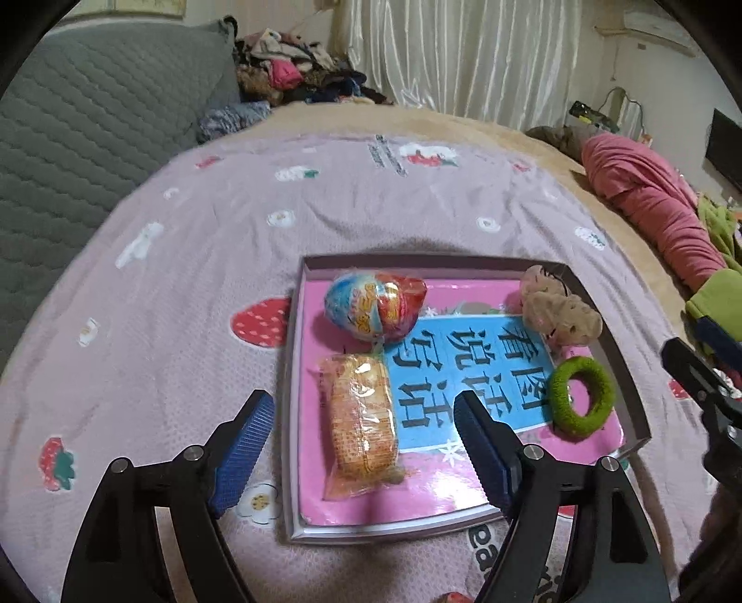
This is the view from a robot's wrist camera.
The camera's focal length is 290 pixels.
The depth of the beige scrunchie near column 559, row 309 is 8.4 inches.
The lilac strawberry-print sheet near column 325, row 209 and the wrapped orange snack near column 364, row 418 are 10.8 inches apart.
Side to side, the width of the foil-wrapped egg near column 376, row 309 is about 2.8 inches.
